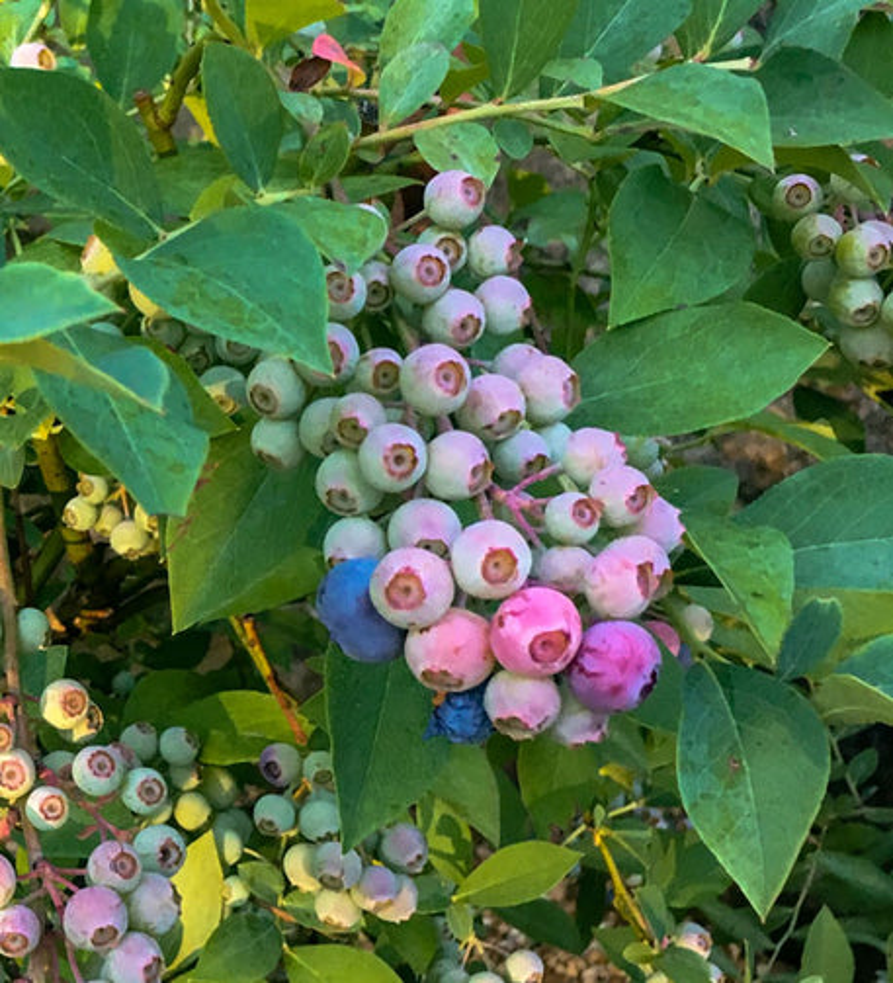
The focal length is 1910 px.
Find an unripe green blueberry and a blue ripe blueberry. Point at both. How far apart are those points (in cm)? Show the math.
Unripe green blueberry: at (344, 485), depth: about 30.0 cm
Blue ripe blueberry: at (356, 614), depth: about 29.0 cm
Offset in the image plane: about 2.0 cm
Depth offset = 30.0 - 29.0 = 1.0 cm
Straight-line distance = sqrt(offset in the image plane^2 + depth offset^2) = sqrt(2.0^2 + 1.0^2) = 2.2 cm
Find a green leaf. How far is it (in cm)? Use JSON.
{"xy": [690, 368], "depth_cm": 33.1}
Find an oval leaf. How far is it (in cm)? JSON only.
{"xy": [751, 772], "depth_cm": 29.4}
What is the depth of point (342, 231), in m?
0.291
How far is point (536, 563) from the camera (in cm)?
29.2
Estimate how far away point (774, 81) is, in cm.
32.7
